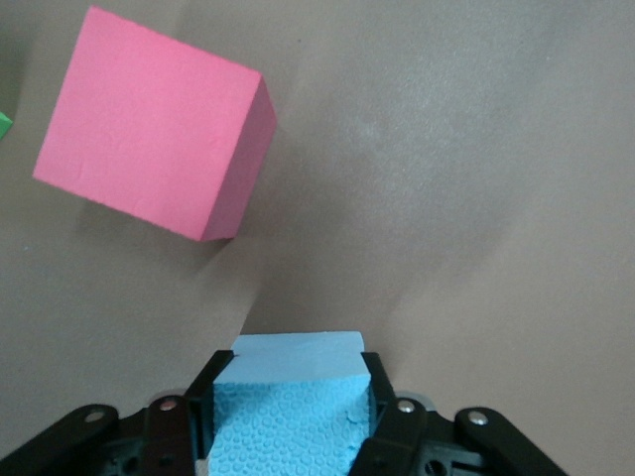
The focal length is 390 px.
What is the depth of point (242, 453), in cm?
12.7
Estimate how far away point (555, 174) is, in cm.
18.8
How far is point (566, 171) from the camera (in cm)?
18.8
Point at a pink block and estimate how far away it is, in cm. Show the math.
Position in the image: (162, 128)
Edges: (127, 212), (191, 47)
Apparent size = sqrt((191 - 127)**2 + (212 - 47)**2) = 177 px
Physical size ~ 5.8 cm
Depth = focal length * physical size / apparent size = 390 * 5.8 / 177 = 12.8 cm
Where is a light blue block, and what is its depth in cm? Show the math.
Position in the image: (292, 412)
Edges: (214, 404), (368, 404)
Apparent size = 368 - 214 = 154 px
Physical size ~ 5.2 cm
Depth = focal length * physical size / apparent size = 390 * 5.2 / 154 = 13.2 cm
